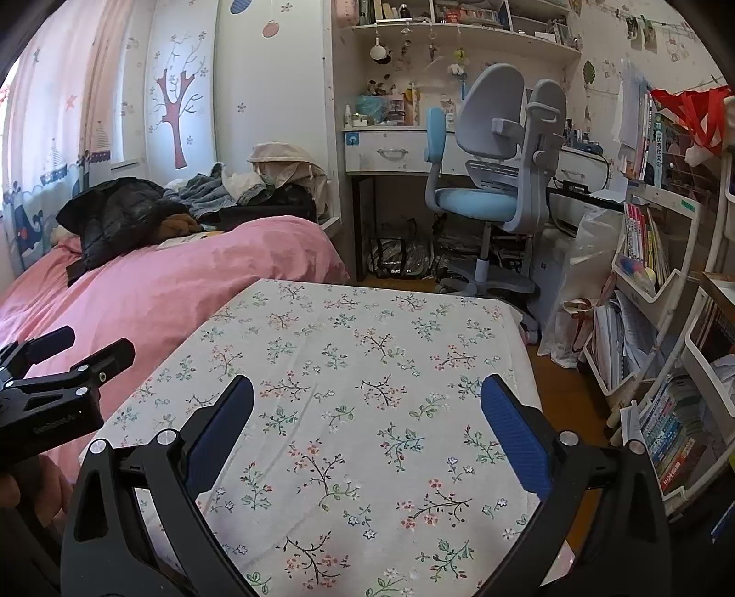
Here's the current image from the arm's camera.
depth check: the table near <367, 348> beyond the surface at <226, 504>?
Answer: yep
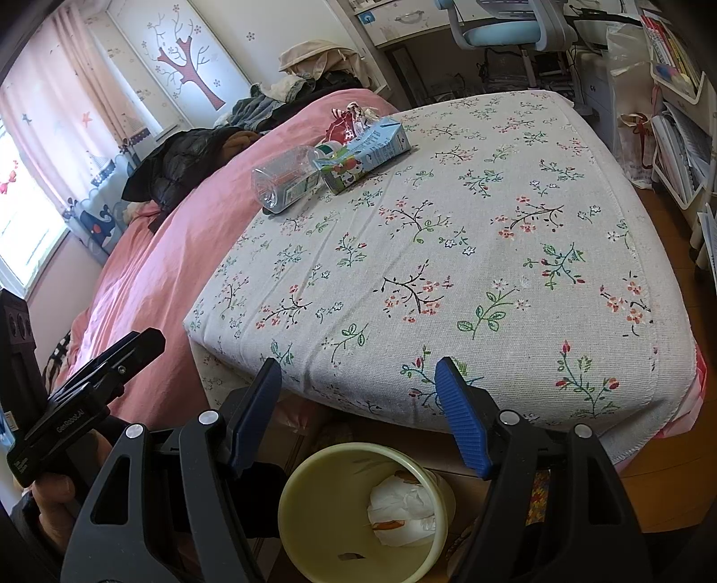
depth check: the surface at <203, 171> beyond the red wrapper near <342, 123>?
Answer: yep
